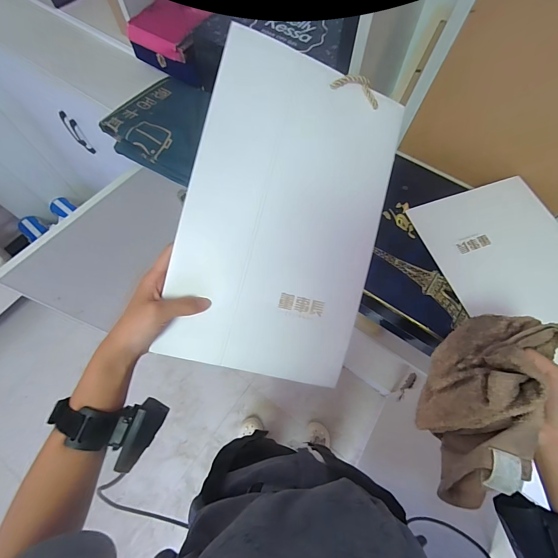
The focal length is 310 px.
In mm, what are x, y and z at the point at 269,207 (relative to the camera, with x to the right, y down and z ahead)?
(-10, -79, 343)

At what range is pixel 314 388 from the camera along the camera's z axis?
1289mm

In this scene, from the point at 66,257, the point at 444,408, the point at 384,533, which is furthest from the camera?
the point at 66,257

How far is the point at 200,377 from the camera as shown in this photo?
4.375 ft

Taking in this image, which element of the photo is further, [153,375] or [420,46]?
[153,375]

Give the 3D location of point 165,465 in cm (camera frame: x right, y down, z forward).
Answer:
(-44.4, 73.4, 121.9)

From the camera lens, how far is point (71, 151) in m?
1.431

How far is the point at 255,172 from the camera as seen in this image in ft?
1.090

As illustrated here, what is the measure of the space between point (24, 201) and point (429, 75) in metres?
1.663

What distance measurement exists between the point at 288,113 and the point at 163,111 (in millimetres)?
449

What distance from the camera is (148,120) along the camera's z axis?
0.637 metres

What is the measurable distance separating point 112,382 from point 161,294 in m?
0.097

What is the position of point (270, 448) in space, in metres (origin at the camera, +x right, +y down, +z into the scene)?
(-0.013, 0.277, 0.507)

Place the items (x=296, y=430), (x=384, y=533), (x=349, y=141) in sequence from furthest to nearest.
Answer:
(x=296, y=430)
(x=349, y=141)
(x=384, y=533)

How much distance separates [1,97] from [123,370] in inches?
56.41

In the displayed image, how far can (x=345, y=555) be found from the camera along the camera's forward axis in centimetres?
23.1

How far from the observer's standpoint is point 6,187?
4.334ft

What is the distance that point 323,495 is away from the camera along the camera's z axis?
0.296 meters

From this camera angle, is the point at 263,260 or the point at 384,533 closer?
the point at 384,533

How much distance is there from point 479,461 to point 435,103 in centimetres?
55.0

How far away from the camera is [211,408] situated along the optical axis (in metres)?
1.311

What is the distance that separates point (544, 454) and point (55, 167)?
1.842 metres

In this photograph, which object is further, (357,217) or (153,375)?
(153,375)
